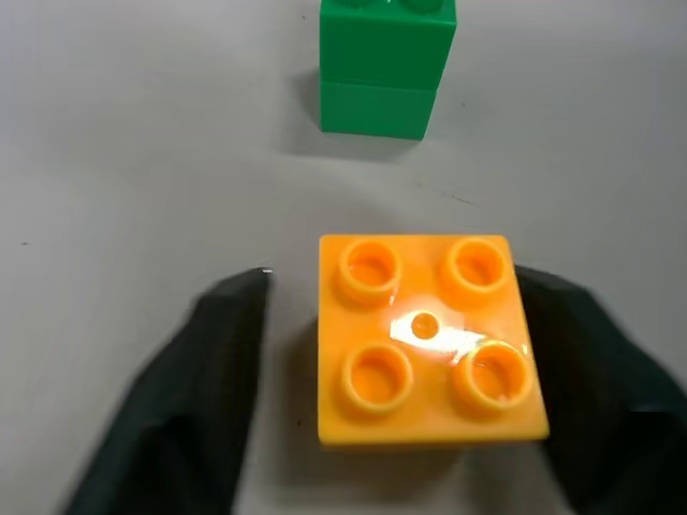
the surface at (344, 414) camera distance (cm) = 6.9
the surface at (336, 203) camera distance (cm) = 12.0
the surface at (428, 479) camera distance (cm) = 8.3
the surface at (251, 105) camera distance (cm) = 13.7
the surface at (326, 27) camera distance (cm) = 10.0
